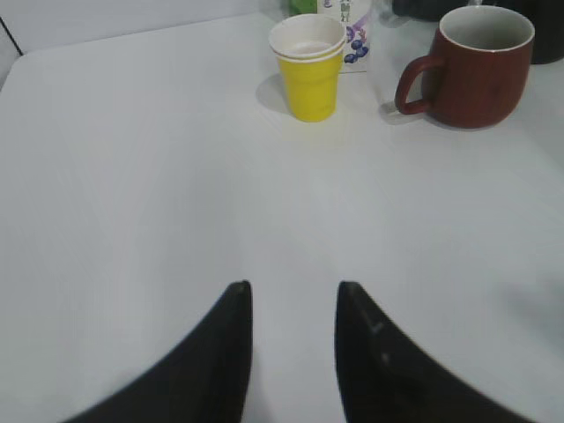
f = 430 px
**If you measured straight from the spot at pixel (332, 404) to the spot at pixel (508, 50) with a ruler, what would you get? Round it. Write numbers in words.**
Twelve inches

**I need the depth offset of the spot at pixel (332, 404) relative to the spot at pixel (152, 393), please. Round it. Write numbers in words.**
Eight inches

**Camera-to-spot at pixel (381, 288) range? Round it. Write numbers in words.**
Twelve inches

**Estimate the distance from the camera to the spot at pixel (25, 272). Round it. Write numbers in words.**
Fourteen inches

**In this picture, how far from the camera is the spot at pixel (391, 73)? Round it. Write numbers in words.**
Nineteen inches

